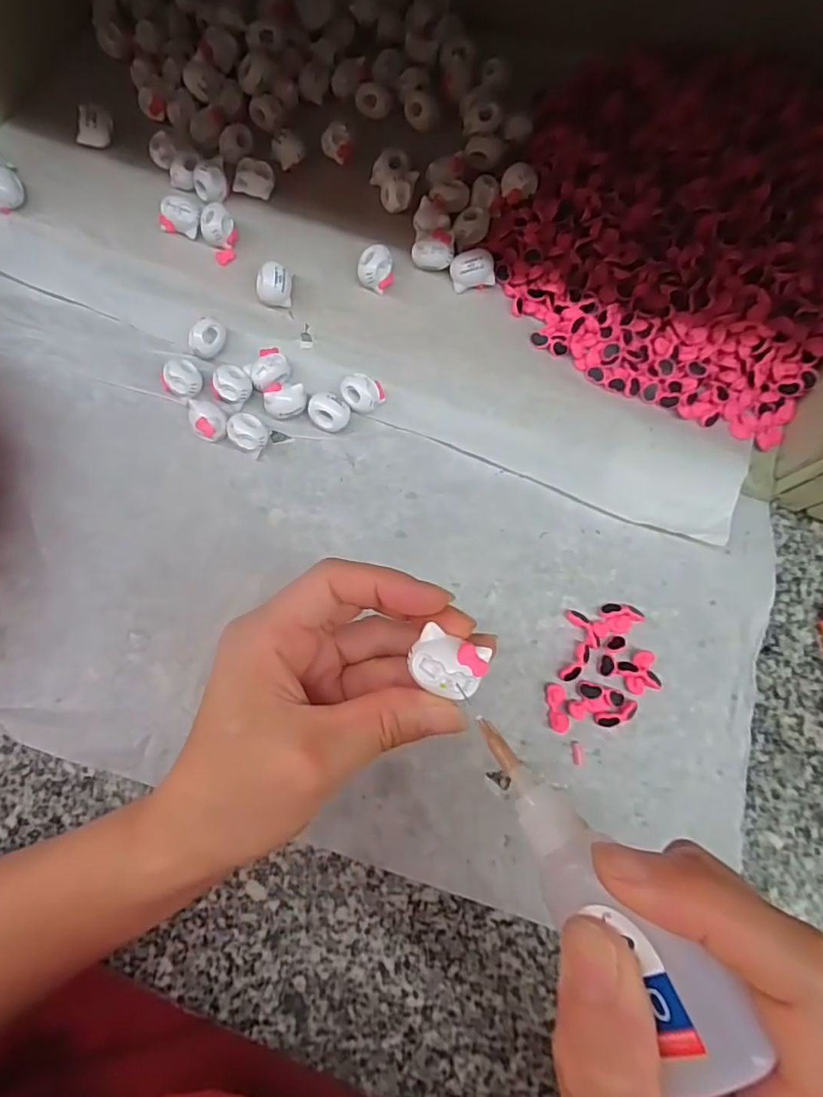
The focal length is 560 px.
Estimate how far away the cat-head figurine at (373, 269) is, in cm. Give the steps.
Edges: (378, 244), (378, 294)
Actual size ~ 3.1 cm
Apparent size = 294 - 244 = 50 px
Depth = focal length * actual size / apparent size = 560 * 3.1 / 50 = 34.7 cm
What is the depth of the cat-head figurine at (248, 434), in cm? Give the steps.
Edges: (228, 417), (265, 448)
Actual size ~ 2.9 cm
Apparent size = sqrt((265 - 228)**2 + (448 - 417)**2) = 48 px
Depth = focal length * actual size / apparent size = 560 * 2.9 / 48 = 33.8 cm
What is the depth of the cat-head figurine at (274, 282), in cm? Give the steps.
Edges: (274, 261), (274, 308)
Actual size ~ 2.9 cm
Apparent size = 308 - 261 = 47 px
Depth = focal length * actual size / apparent size = 560 * 2.9 / 47 = 34.6 cm
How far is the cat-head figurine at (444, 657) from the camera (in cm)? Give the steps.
Edges: (410, 648), (481, 681)
Actual size ~ 2.7 cm
Apparent size = sqrt((481 - 410)**2 + (681 - 648)**2) = 78 px
Depth = focal length * actual size / apparent size = 560 * 2.7 / 78 = 19.4 cm
